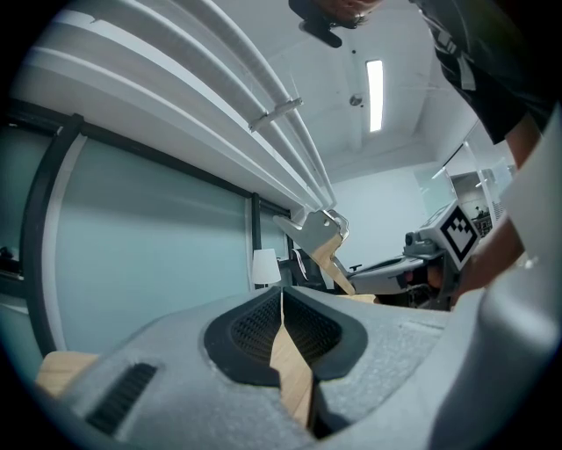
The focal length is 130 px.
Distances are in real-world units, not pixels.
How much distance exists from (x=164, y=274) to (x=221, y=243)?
1.705ft

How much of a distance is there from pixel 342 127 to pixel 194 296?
10.770 feet

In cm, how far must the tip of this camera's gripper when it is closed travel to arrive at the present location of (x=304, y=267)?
180.1

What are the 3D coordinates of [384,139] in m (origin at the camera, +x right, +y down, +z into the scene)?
(2.398, -1.954, 2.324)

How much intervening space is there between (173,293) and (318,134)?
10.246 feet

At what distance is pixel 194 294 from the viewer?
31.31 inches

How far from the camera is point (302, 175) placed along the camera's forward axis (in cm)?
156.5

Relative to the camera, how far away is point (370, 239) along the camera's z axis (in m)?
2.334

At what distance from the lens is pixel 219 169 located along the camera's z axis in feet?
3.216

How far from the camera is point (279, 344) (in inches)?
15.28

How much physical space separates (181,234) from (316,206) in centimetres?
246.2

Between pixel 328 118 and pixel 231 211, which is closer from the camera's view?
pixel 231 211

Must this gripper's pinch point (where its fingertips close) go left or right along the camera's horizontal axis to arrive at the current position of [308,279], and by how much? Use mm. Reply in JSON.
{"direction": "right", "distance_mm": 369}

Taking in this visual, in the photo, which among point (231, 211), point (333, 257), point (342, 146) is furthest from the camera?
point (342, 146)

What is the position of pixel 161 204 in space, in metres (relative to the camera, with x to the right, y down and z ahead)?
(-0.802, -0.126, 0.706)

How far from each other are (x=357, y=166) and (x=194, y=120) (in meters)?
3.092

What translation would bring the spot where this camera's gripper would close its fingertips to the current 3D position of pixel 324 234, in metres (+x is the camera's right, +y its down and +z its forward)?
(0.047, -0.039, 0.054)

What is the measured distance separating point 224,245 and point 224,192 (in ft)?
1.657

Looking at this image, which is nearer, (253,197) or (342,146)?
(253,197)

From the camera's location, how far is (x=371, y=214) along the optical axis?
239.1 cm

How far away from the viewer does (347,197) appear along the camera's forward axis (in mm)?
2680

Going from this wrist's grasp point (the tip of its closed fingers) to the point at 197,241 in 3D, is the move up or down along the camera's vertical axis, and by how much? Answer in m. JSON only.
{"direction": "down", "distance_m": 0.085}

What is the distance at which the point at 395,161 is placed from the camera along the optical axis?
2196mm

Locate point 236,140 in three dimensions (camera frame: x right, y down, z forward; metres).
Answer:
(-0.355, -0.663, 0.932)

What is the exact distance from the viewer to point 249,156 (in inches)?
44.48

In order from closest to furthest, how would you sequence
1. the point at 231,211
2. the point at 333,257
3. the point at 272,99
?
the point at 333,257
the point at 272,99
the point at 231,211

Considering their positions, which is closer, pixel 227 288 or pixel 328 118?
pixel 227 288
